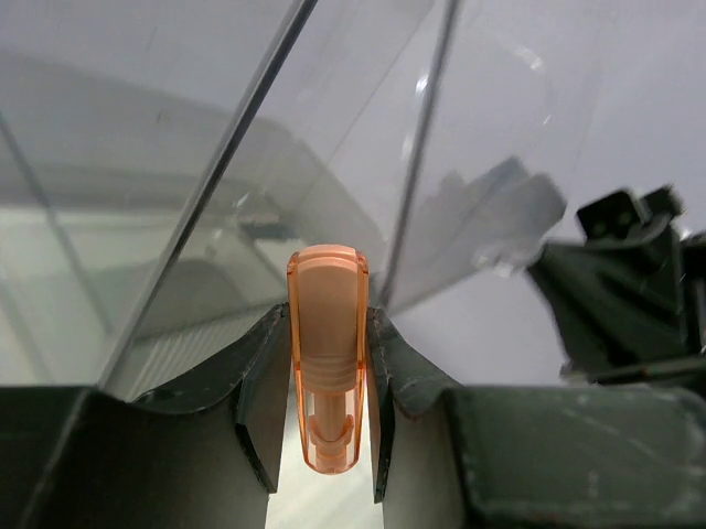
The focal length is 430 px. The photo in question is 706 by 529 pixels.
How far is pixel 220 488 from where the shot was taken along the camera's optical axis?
0.067 metres

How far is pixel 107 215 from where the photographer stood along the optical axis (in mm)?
395

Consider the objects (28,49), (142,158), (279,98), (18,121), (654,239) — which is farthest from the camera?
(279,98)

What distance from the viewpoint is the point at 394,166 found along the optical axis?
59.3cm

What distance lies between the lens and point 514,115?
50.1 centimetres

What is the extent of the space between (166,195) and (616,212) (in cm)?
38.6

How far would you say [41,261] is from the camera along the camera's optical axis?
0.326 meters

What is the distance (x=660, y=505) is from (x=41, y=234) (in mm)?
411

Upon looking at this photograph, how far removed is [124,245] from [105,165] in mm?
70

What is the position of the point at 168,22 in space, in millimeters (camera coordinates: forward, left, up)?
(345, 142, 198)

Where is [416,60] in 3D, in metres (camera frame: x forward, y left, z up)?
(0.560, -0.093, 0.272)

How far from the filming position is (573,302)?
215 millimetres

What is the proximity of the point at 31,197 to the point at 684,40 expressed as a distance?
0.606 metres

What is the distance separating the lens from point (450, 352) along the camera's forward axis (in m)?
0.564

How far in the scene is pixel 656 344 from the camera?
208mm

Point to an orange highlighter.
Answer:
(328, 277)

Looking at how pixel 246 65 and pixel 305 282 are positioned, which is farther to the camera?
pixel 246 65

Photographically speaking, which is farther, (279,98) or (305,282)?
(279,98)
